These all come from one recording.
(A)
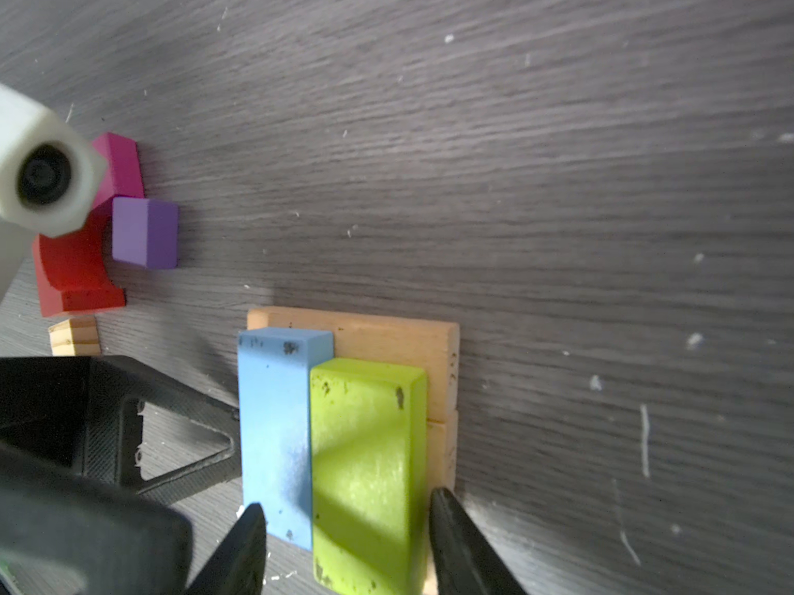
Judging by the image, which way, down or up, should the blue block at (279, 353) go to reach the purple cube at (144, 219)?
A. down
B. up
B
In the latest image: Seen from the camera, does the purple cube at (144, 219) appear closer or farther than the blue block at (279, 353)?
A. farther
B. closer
A
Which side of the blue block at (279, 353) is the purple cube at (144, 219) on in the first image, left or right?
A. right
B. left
B
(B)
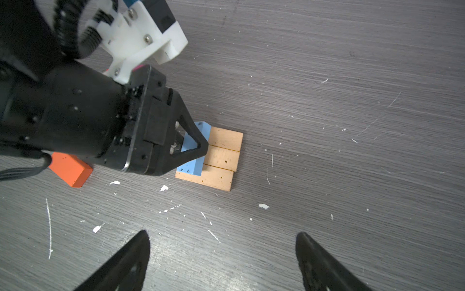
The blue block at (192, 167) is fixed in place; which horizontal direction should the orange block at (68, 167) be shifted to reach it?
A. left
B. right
B
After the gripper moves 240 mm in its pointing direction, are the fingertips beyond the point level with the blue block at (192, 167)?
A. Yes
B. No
A
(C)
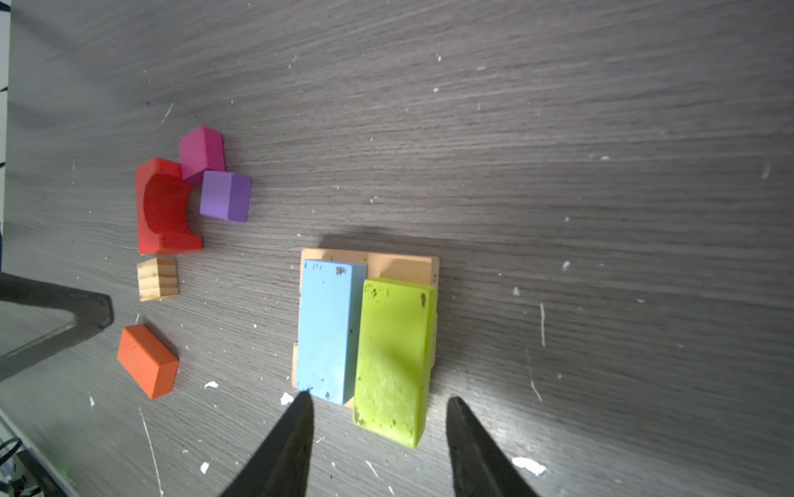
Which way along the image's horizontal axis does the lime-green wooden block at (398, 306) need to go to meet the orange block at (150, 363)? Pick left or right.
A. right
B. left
B
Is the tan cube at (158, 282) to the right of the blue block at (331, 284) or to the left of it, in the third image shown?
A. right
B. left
B
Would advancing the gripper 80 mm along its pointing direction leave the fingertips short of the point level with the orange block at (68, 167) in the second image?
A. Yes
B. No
A
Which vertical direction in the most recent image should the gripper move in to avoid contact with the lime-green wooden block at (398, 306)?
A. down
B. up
A
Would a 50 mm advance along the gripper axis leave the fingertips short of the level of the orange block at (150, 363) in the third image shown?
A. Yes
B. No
A
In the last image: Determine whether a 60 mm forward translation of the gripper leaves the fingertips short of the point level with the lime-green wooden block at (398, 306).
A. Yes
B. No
B
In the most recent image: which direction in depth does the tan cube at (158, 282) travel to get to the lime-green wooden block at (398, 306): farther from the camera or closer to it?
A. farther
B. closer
B
